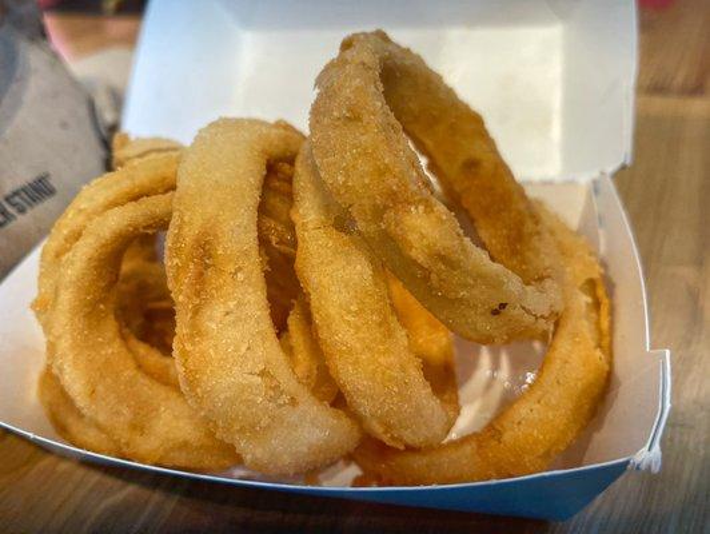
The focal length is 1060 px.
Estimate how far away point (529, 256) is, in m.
0.26
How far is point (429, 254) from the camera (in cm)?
20.9
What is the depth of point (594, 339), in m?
0.25
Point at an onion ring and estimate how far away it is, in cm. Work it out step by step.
Location: (240, 306)
Edges: (206, 127), (272, 471)
Size in the image = √((272 - 206)² + (471 - 127)²) = 350 px
Physical size ≈ 7.3 cm
Distance from the camera = focal length × physical size / size in the image = 1060 × 7.3 / 350 = 22.1 cm
